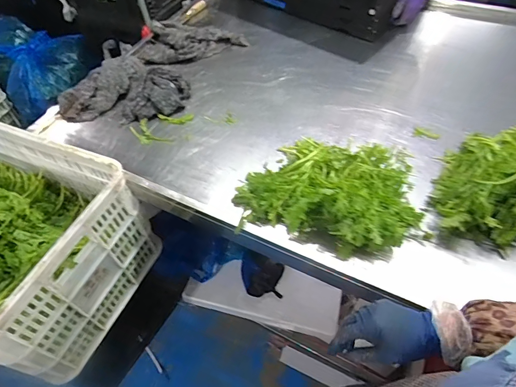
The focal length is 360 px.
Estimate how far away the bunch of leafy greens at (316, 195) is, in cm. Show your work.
Opposite edges: (231, 199), (423, 216)
Actual span ≈ 40.0 cm
Span in the image = √((423 − 231)² + (216 − 199)²) = 193 px
Distance = focal length × actual span ÷ span in the image = 360 × 40.0 ÷ 193 = 74.6 cm
